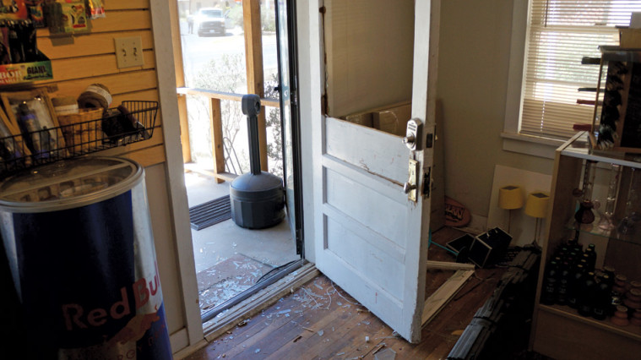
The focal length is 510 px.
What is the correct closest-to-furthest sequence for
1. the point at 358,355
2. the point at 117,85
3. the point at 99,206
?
the point at 99,206
the point at 117,85
the point at 358,355

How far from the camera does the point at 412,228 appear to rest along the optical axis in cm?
224

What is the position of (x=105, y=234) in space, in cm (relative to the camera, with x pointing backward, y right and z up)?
(-147, -63, -16)

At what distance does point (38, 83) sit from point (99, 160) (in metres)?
0.32

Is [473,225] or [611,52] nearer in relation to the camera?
[611,52]

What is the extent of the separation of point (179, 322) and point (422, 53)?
164 centimetres

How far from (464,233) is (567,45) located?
1.39 m

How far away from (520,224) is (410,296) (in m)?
1.35

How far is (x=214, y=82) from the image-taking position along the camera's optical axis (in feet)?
15.3

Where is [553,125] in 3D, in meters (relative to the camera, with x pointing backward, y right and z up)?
(-3.06, 1.41, 0.33)

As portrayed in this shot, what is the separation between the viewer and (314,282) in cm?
301

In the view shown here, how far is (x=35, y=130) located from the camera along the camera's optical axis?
61.9 inches

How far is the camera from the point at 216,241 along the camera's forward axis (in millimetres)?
3600

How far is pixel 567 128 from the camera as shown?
3.03 metres

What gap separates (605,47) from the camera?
1973 millimetres

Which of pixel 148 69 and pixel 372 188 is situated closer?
pixel 148 69

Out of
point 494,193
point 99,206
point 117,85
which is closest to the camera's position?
point 99,206

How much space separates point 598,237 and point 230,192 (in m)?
2.41

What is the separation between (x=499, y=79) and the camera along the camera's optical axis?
321cm

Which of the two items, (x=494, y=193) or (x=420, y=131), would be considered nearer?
(x=420, y=131)

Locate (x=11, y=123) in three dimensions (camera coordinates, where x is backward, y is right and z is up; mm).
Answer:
(-1533, -938, 170)

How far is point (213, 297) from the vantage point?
2.89 metres

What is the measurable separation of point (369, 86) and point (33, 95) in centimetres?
170
